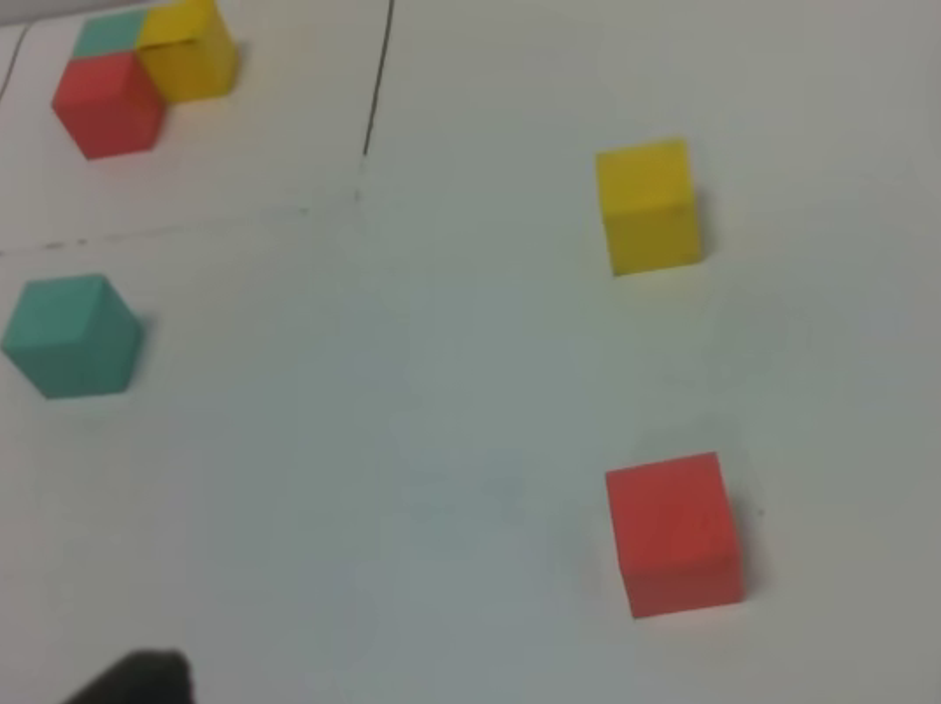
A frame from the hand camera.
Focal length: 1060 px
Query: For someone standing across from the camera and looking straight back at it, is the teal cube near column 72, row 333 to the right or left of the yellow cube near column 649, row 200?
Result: Right
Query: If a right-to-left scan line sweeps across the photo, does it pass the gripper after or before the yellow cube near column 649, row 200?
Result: After
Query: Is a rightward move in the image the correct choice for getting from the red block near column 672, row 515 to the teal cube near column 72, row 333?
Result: No
